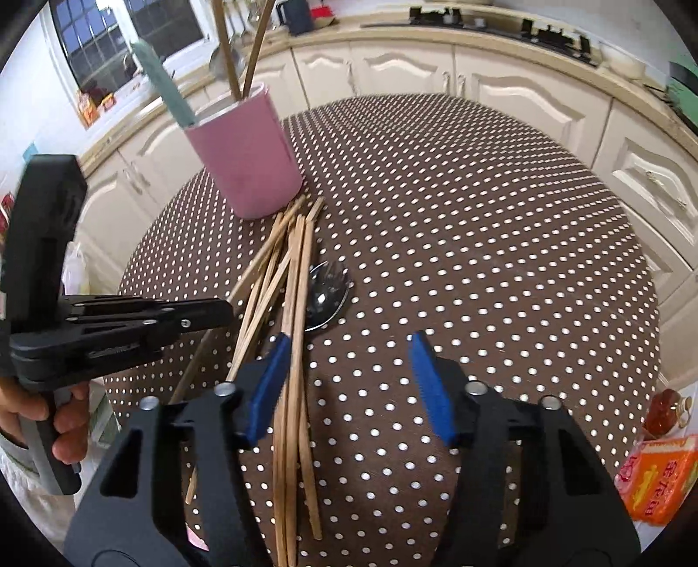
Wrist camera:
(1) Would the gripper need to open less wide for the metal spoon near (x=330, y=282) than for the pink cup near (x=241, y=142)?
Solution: yes
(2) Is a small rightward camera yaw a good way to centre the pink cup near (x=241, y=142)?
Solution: no
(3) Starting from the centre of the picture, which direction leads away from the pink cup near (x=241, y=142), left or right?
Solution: right
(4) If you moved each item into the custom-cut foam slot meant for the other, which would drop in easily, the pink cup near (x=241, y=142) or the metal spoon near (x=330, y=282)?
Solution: the metal spoon
